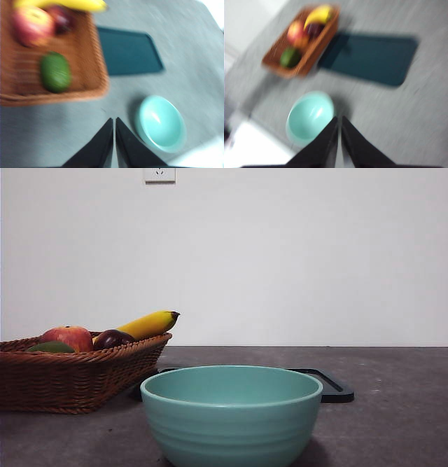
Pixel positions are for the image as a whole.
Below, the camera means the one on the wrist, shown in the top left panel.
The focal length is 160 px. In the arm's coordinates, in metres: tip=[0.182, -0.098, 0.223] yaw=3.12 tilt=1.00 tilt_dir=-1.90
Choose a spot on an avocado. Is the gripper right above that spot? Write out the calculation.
Avocado: at (55, 72)
Where the gripper would land: (64, 159)
Gap right in the image ~ -0.050 m
Gap up in the image ~ 0.126 m
Image right, in the arm's axes = (cos(yaw), sin(yaw)) = (cos(3.12), sin(3.12)) = (-1.000, 0.022)
Image up, in the arm's axes = (-sin(yaw), cos(yaw)) = (-0.022, -1.000)
Move = gap right * image right + gap up * image up = -0.050 * (-1.000, 0.022) + 0.126 * (-0.022, -1.000) = (0.047, -0.127) m
Target = tip + move = (0.182, -0.098) + (0.047, -0.127) = (0.229, -0.225) m
Length of the move = sqrt(0.047**2 + (-0.127)**2) = 0.135 m
Lined up (within 0.02 m)? 0.135 >= 0.02, so no
